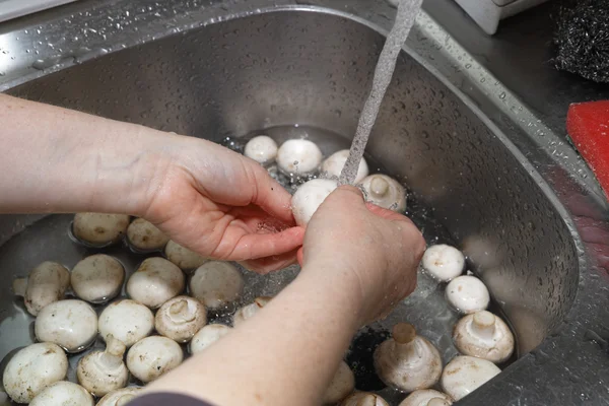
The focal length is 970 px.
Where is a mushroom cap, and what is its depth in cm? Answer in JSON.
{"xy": [407, 360], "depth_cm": 62.5}
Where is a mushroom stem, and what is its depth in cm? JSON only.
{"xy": [404, 341], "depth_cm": 61.2}
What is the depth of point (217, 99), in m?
0.754
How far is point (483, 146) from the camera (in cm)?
66.0
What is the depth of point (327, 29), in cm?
72.8
